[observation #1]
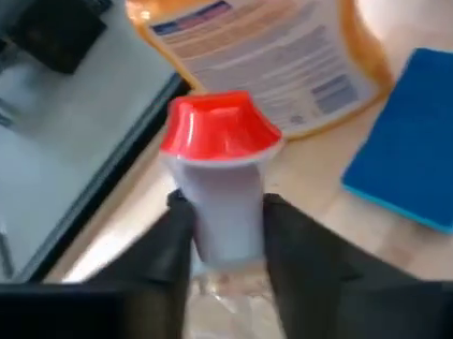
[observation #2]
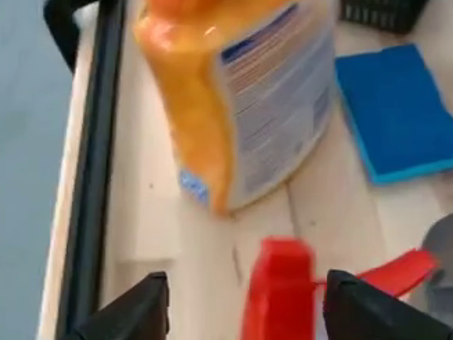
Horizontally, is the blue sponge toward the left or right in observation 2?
right
